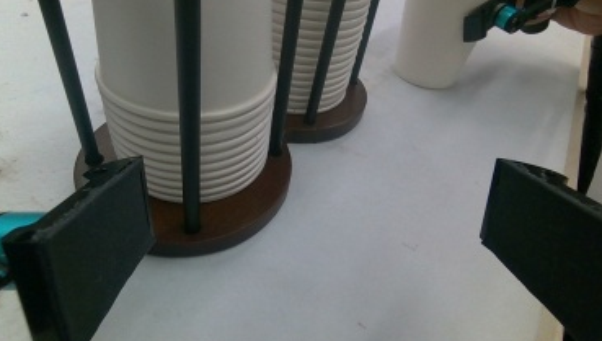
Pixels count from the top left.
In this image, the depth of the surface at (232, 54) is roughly 12.3 centimetres.
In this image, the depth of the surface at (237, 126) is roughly 14.1 centimetres.
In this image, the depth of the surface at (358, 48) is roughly 22.5 centimetres.
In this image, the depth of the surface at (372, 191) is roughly 20.1 centimetres.
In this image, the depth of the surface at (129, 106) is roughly 12.7 centimetres.
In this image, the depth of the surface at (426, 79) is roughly 29.4 centimetres.
